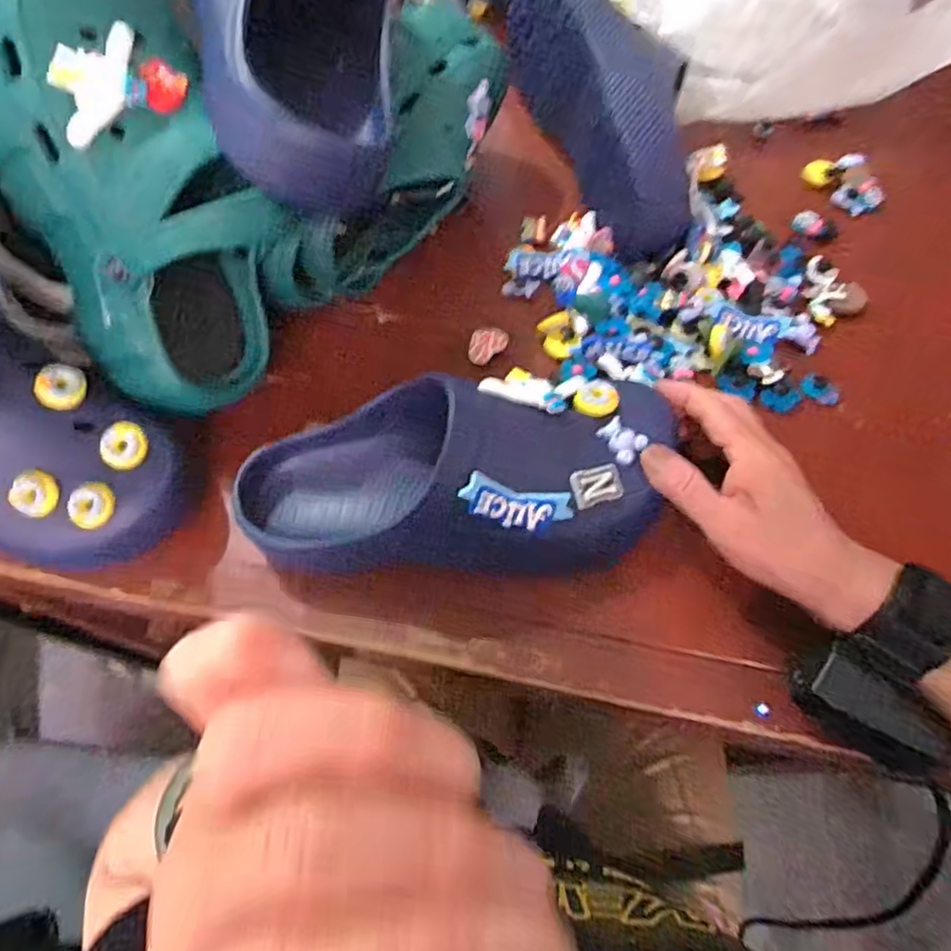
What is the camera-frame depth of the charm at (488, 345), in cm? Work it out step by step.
Edge pixels: (468, 347), (507, 347)
True size across the view ~ 2.9 cm
Apparent size = 507 - 468 = 39 px
Focal length ~ 610 px
Depth = focal length * true size / apparent size = 610 * 2.9 / 39 = 45.4 cm
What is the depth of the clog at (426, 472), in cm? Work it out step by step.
Edge pixels: (232, 494), (662, 500)
True size across the view ~ 24.7 cm
Apparent size = sqrt((662 - 232)**2 + (500 - 494)**2) = 430 px
Depth = focal length * true size / apparent size = 610 * 24.7 / 430 = 35.0 cm
